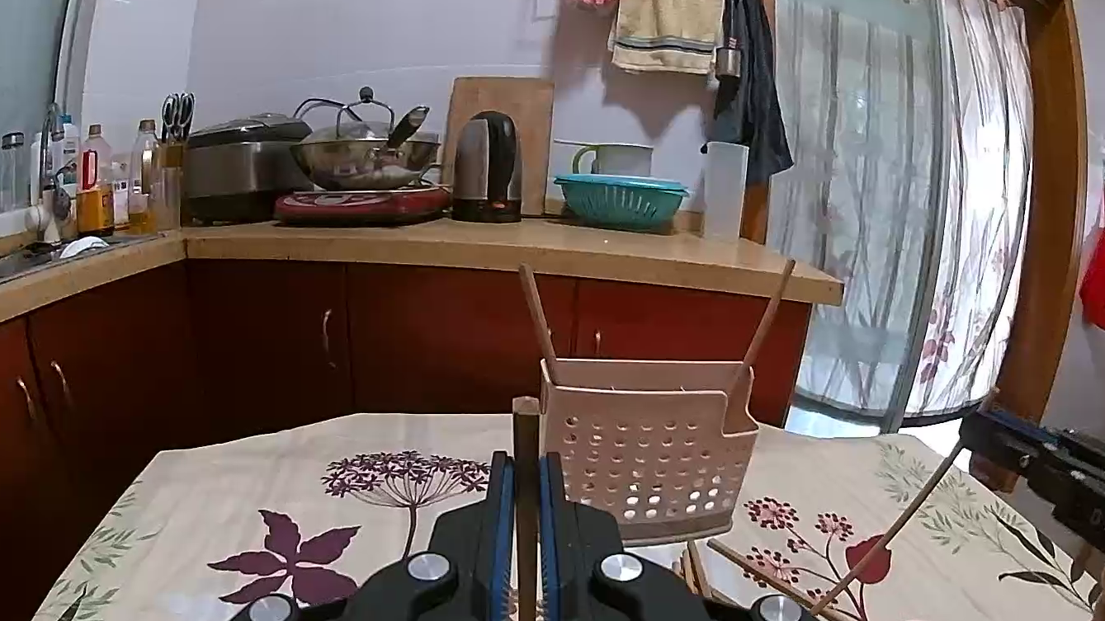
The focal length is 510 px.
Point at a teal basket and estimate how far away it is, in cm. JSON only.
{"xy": [602, 199], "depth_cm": 98.4}
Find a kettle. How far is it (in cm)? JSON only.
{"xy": [488, 159], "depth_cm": 95.5}
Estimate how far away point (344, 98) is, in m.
1.207
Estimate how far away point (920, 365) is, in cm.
137.4
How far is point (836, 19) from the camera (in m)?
1.148
